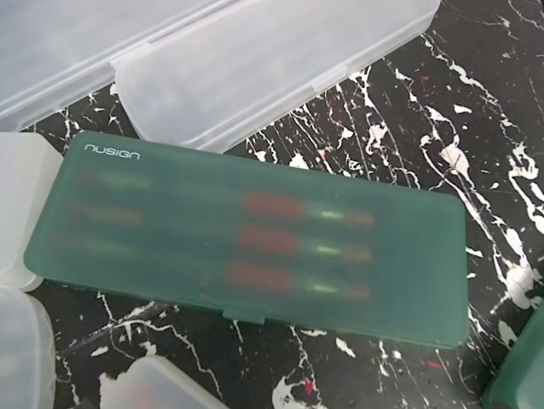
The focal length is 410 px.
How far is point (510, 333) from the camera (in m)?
0.204
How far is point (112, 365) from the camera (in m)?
0.186
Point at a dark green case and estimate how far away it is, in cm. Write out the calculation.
Pixel: (243, 238)
Edges: (46, 204), (466, 279)
Apparent span = √((466 − 46)² + (279 − 204)²) = 427 px
Real span ≈ 19.7 cm
Depth = focal length × real span ÷ apparent span = 410 × 19.7 ÷ 427 = 18.9 cm
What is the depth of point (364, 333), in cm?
17.9
